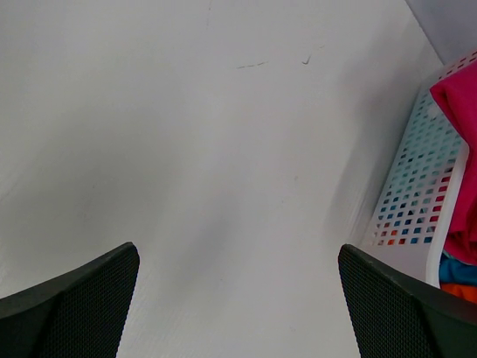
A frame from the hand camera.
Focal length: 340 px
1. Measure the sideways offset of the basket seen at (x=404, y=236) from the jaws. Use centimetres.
15.4cm to the right
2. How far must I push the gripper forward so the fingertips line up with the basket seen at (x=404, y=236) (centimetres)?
10.4cm
